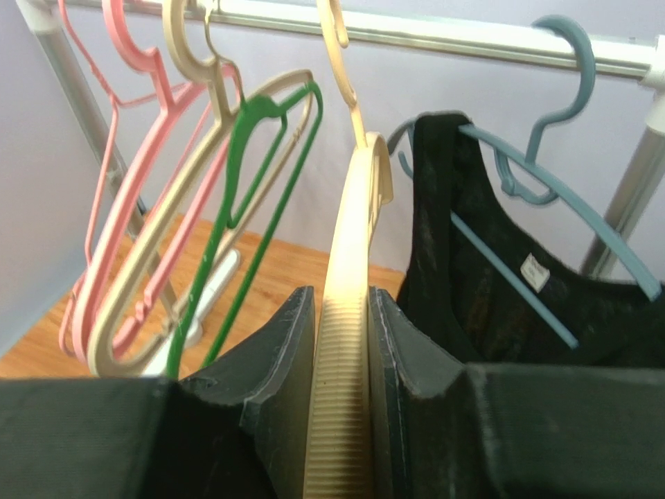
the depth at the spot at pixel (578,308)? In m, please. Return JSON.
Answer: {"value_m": 0.289}
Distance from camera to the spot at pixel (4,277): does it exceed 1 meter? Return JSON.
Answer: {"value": false}
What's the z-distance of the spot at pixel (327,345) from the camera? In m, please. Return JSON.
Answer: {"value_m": 0.125}
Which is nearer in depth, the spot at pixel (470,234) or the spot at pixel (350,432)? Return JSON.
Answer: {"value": "spot at pixel (350,432)"}
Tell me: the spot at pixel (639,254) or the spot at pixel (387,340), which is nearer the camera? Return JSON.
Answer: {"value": "spot at pixel (387,340)"}
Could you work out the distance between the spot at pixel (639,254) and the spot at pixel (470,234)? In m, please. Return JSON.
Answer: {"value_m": 0.398}
